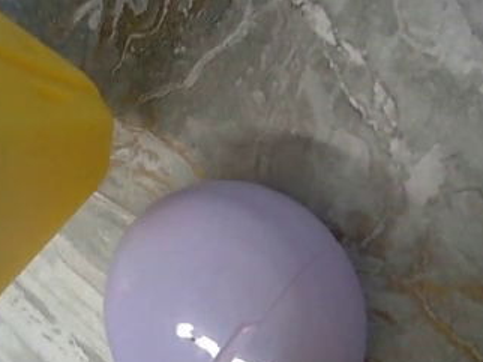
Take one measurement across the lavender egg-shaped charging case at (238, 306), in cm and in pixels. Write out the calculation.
Physical size ≈ 4.7 cm
Edge pixels: (105, 327), (360, 287)
Size in the image = √((360 − 105)² + (327 − 287)²) = 258 px
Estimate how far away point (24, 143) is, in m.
0.08
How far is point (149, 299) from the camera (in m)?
0.10
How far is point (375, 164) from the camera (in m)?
0.10
